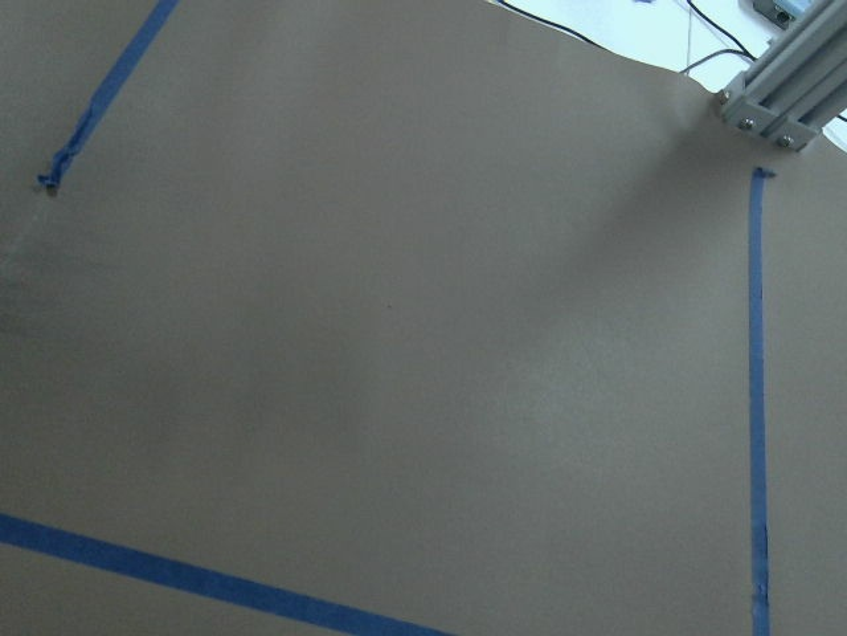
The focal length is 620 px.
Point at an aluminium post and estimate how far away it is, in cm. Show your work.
Location: (780, 88)
Endpoints: (773, 47), (836, 115)
Size in pixels = √((836 − 773)² + (115 − 47)²) = 93 px
Real size ≈ 6.5 cm
Distance = focal length × real size / size in pixels = 620 × 6.5 / 93 = 43.3 cm
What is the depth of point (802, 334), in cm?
38.7
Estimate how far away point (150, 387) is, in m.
0.273
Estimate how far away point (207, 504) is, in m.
0.260
